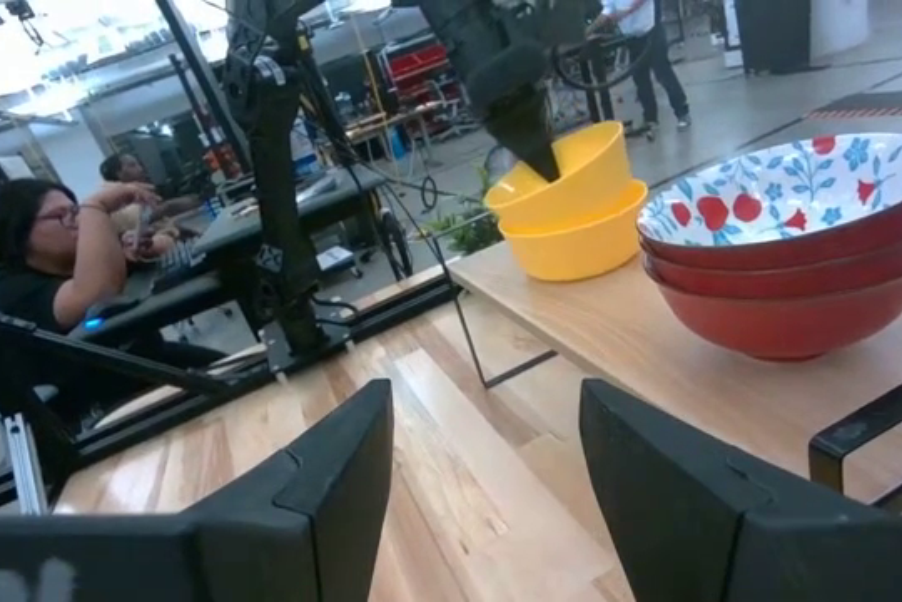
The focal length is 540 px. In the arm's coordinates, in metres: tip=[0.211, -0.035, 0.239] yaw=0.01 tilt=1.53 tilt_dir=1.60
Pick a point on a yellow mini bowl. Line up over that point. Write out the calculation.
Yellow mini bowl: at (538, 206)
Where the gripper would land: below the image
Gap right in the image ≈ 0.054 m
Gap up in the image ≈ 0.307 m
Image right, in the arm's axes = (cos(yaw), sin(yaw)) = (cos(0.01), sin(0.01)) = (1.000, 0.010)
Image up, in the arm's axes = (-sin(yaw), cos(yaw)) = (-0.010, 1.000)
Move = gap right × image right + gap up × image up = 0.054 × (1.000, 0.010) + 0.307 × (-0.010, 1.000) = (0.051, 0.308) m
New position = tip + move = (0.211, -0.035) + (0.051, 0.308) = (0.262, 0.273) m
Distance to move = √(0.051² + 0.308²) = 0.312 m
Lined up already (within 0.02 m)? 0.312 ≥ 0.02, so no
